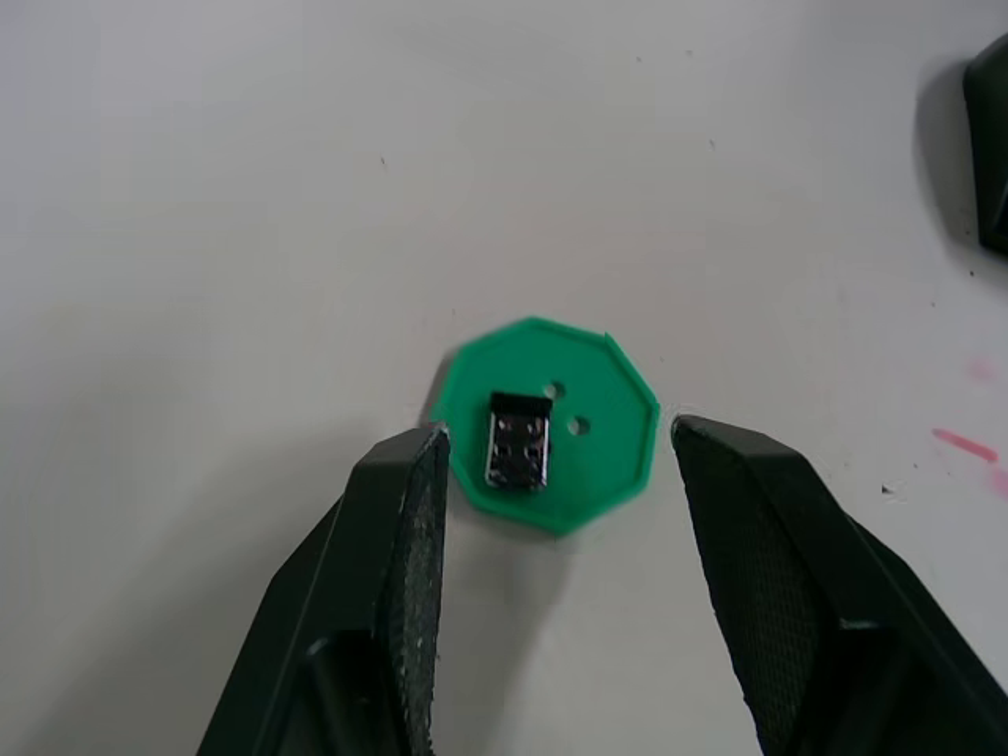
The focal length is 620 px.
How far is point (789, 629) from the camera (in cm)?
6.4
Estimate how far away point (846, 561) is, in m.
0.061
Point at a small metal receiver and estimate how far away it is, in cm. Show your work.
Location: (518, 443)
Opposite edges: (514, 489), (521, 394)
Size in the image = √((521 − 514)² + (489 − 394)²) = 95 px
Actual size ≈ 1.9 cm
Depth = focal length × actual size ÷ size in the image = 620 × 1.9 ÷ 95 = 12.4 cm
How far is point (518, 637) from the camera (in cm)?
10.9
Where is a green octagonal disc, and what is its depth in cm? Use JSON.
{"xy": [552, 422], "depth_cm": 12.6}
